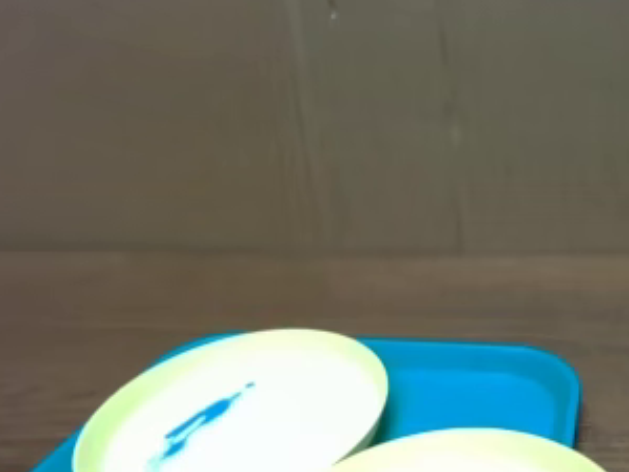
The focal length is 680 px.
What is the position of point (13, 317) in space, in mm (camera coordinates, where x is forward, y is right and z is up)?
(689, -271, -77)

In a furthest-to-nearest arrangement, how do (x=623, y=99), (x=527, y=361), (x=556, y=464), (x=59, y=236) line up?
(x=59, y=236) → (x=623, y=99) → (x=527, y=361) → (x=556, y=464)

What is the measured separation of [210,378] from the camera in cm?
48.5

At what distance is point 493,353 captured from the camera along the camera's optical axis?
1.413ft

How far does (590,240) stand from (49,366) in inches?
18.06

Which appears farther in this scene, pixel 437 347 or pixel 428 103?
pixel 428 103

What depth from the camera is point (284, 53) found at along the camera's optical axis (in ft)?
2.11

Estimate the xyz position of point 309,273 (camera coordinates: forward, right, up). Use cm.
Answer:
(65.5, -0.2, -3.6)

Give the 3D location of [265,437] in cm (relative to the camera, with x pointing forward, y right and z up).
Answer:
(41.8, -2.8, -12.2)

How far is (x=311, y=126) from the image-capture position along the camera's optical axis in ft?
2.16

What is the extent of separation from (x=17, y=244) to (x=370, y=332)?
0.54 m

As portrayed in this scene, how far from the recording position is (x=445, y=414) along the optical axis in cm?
40.0

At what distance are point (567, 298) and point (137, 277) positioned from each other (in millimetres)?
428

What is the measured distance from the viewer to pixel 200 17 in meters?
0.67

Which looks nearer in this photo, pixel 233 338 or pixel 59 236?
pixel 233 338

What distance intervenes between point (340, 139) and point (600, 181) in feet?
0.79

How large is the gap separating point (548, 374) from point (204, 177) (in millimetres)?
441

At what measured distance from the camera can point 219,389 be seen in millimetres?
475

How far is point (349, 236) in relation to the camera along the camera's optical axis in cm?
68.3

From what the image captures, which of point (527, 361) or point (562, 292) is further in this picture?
point (562, 292)

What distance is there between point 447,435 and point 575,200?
1.002 feet

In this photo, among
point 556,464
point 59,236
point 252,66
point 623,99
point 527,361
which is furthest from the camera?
point 59,236

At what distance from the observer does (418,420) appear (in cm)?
40.2
